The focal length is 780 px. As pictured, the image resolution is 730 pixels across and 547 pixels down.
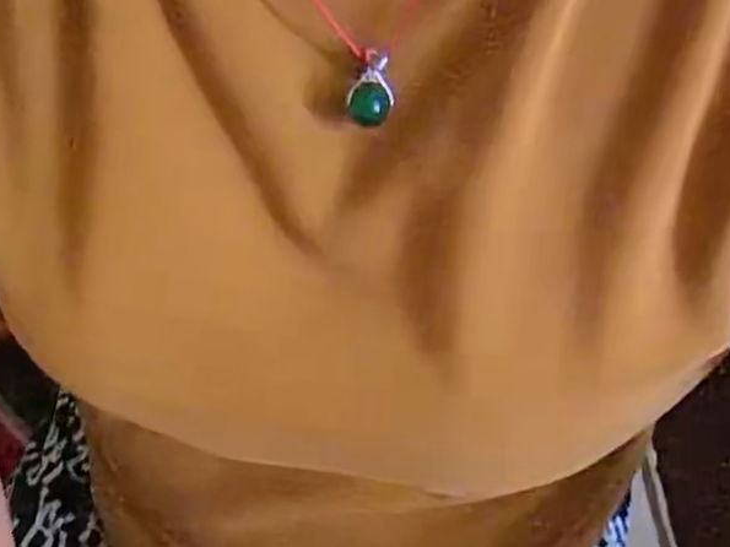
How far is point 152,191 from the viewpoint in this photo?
21.5cm

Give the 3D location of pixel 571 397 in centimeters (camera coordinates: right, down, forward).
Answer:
(5.7, 3.5, 22.0)

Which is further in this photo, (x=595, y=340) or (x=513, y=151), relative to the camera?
(x=595, y=340)

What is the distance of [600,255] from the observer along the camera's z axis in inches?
7.80

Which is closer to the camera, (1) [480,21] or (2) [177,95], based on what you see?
(1) [480,21]

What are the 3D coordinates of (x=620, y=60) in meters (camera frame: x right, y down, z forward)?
(0.057, -0.047, 0.175)

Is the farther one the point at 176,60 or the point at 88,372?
the point at 88,372

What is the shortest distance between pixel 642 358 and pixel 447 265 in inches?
2.30

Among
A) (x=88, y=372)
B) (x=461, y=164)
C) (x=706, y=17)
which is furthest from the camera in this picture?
(x=88, y=372)

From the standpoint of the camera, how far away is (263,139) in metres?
0.21

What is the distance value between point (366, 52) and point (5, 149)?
10.6 cm

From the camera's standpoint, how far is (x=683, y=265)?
0.657 feet

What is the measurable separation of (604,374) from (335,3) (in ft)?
0.40

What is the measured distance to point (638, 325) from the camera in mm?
206

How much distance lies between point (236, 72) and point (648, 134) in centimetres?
10.2

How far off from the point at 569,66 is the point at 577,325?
0.07 m

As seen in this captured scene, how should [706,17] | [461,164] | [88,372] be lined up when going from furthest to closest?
[88,372] > [461,164] > [706,17]

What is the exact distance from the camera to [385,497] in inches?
11.68

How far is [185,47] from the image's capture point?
20.0cm

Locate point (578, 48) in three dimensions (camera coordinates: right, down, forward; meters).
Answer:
(0.048, -0.050, 0.176)

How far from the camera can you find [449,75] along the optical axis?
186 mm

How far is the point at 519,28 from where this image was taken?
17.6cm

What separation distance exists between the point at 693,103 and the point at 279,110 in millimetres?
100
